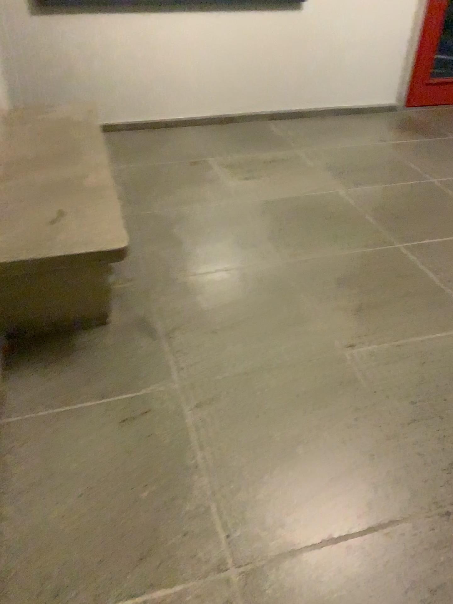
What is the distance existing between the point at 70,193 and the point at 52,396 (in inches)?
33.0

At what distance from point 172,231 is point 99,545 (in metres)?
1.73

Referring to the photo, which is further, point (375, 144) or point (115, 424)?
point (375, 144)

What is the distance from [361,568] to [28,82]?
3.66 metres

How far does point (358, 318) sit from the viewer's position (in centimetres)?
220

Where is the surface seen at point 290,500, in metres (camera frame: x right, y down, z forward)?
(0.19, 0.61, 1.50)

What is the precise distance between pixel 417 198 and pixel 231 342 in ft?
6.00

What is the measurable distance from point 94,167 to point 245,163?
1.50 metres

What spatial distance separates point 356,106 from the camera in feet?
14.6

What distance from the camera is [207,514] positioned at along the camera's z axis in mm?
1459

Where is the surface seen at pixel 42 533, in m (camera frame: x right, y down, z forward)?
(-0.51, 0.66, 1.41)

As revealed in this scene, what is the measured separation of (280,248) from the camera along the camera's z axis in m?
2.66

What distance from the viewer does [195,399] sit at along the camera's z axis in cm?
182

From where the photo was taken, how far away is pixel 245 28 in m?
3.84

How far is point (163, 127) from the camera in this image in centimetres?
405

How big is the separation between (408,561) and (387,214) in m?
2.08

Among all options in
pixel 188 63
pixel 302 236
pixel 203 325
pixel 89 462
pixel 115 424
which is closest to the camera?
pixel 89 462

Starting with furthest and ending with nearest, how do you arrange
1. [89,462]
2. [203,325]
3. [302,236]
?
[302,236] → [203,325] → [89,462]

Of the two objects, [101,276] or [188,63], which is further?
[188,63]

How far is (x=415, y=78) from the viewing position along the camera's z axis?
4.39 m

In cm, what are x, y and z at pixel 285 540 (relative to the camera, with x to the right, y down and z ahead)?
(17, 68, 140)

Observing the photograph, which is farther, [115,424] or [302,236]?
[302,236]

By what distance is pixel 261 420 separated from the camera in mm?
1745
